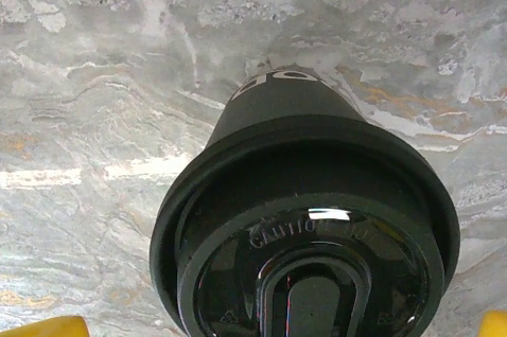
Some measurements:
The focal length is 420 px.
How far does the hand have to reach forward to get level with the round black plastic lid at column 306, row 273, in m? About 0.007 metres.
